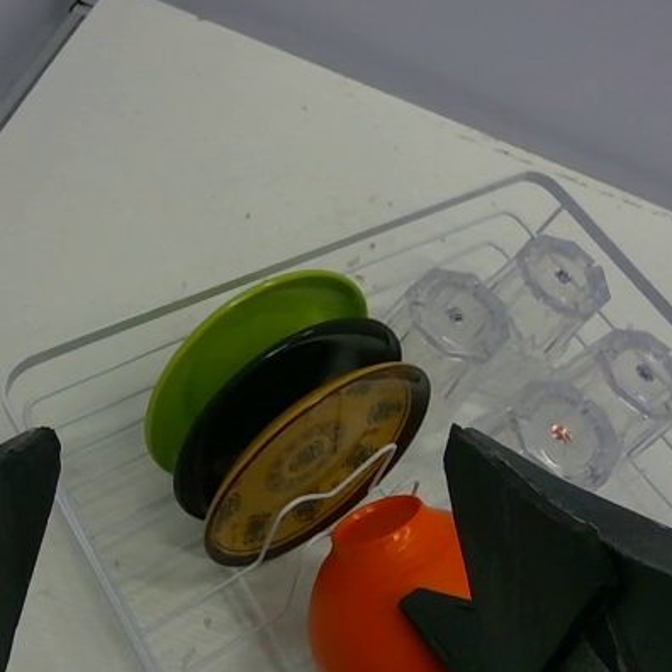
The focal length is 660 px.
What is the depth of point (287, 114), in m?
0.607
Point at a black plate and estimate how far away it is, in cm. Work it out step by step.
Location: (326, 352)
Edge pixels: (173, 482), (375, 321)
Apparent size = √((375 − 173)² + (482 − 321)²) = 258 px
Actual size ≈ 12.8 cm
Distance from the camera = focal length × actual size ÷ apparent size = 660 × 12.8 ÷ 258 = 32.7 cm
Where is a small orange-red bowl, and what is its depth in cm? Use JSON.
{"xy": [394, 547], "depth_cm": 29.8}
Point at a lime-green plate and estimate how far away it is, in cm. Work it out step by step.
Location: (289, 302)
Edge pixels: (145, 430), (339, 273)
Apparent size = √((339 − 145)² + (430 − 273)²) = 250 px
Actual size ≈ 12.8 cm
Distance from the camera = focal length × actual size ÷ apparent size = 660 × 12.8 ÷ 250 = 33.8 cm
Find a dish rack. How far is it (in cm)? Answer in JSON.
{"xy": [216, 633], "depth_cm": 37.7}
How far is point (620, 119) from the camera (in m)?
0.653
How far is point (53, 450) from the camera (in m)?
0.150
